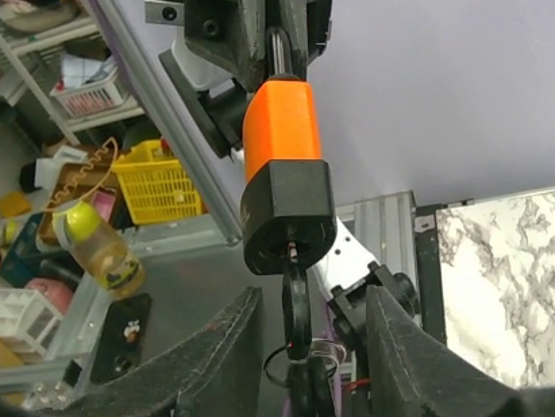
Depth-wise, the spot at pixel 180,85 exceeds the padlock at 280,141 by 442 millimeters.
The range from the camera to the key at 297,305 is 134 millimeters.
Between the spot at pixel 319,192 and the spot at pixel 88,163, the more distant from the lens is the spot at pixel 88,163.
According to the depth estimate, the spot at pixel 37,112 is 2700 millimeters from the camera.
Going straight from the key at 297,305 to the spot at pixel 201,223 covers 845 millimeters.
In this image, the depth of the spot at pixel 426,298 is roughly 680 millimeters.
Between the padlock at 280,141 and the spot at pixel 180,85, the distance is 467 millimeters.
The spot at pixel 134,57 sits 696 millimeters from the camera.
